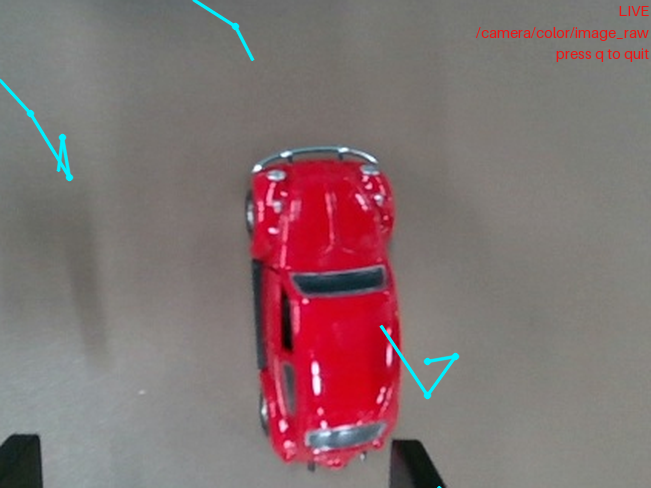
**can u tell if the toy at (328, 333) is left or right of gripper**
Right

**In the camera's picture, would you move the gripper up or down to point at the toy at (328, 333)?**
Up

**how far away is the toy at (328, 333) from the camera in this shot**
15.7 centimetres

